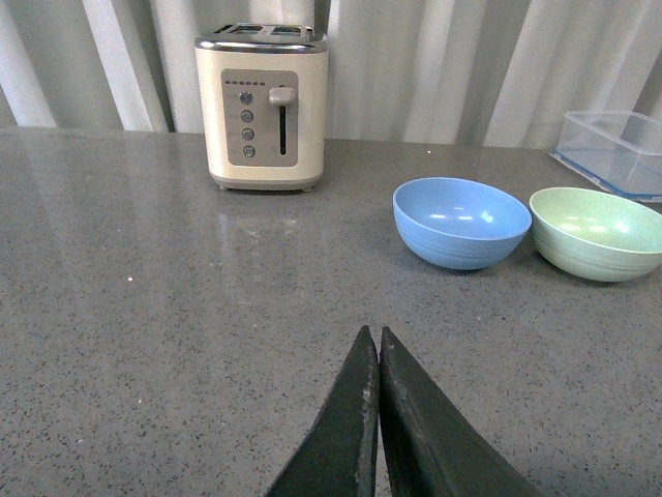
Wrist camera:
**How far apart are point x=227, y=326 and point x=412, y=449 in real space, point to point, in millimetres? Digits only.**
282

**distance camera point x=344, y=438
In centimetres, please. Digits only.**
6.5

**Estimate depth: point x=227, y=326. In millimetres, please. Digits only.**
332

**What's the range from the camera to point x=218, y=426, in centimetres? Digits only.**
25.7

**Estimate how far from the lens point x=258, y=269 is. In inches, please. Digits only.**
15.8

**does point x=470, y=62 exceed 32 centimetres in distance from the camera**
yes

